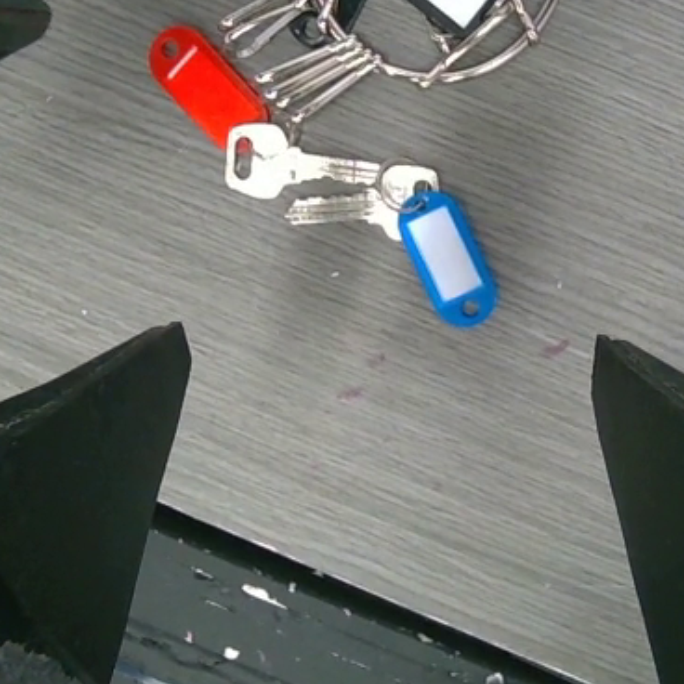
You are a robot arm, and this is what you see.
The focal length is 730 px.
Prompt: Which direction, right or left from the camera's perspective, does the silver key at pixel x=266, y=164 travel if someone pushes it directly away from the blue tag at pixel x=456, y=276?
Response: left

Prompt: Does the red tag at pixel x=186, y=64 come before or after the image centre in a left-to-right scan?
Response: before

Prompt: Which side should I shove the red tag at pixel x=186, y=64 from, right or left, so it slides out of the frame across the closer side edge?
Response: right

Prompt: After rotating the image 360 degrees, does the silver key at pixel x=266, y=164 appear to the left of the blue tag at pixel x=456, y=276?
Response: yes

